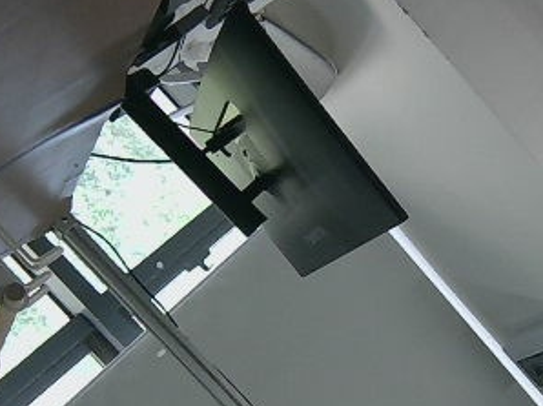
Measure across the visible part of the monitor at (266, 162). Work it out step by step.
Physical span ≈ 31.3 cm
Edge pixels: (201, 78), (338, 255)
Span in the image = √((338 - 201)² + (255 - 78)²) = 224 px
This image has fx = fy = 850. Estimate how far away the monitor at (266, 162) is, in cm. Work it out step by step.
Depth = focal length · physical span / span in the image = 850 · 31.3 / 224 = 118.8 cm
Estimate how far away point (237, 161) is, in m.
1.266
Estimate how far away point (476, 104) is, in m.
2.336
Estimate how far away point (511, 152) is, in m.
2.368
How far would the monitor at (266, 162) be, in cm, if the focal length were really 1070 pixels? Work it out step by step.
Depth = focal length · physical span / span in the image = 1070 · 31.3 / 224 = 149.5 cm
